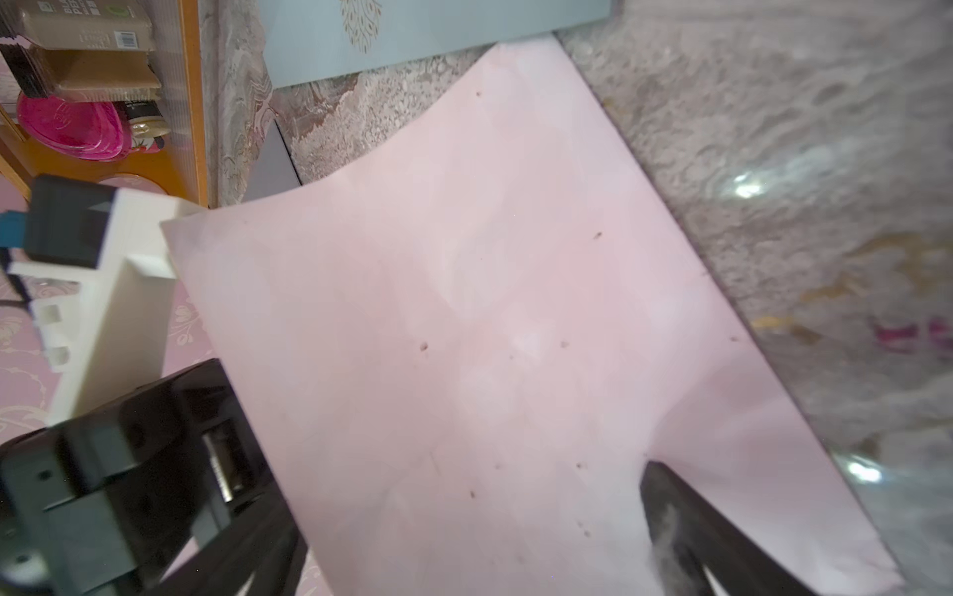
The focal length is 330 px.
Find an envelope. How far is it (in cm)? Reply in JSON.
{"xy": [448, 245], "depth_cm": 11.7}
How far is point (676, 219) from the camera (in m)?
0.089
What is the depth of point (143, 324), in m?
0.143
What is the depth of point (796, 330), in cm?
8.0
